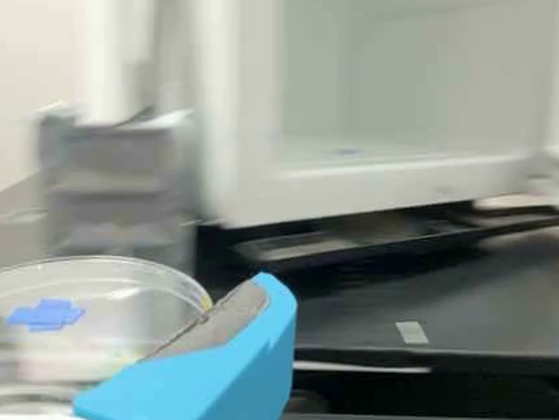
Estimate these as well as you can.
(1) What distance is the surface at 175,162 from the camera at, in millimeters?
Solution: 354 mm.
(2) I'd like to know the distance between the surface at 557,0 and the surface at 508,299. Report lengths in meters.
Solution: 0.278 m.
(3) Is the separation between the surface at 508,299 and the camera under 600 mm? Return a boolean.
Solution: True
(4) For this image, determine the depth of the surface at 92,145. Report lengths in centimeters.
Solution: 34.3 cm.
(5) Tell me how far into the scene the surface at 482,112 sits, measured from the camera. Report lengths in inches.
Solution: 22.2 in.
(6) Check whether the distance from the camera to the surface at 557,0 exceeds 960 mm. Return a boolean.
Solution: False
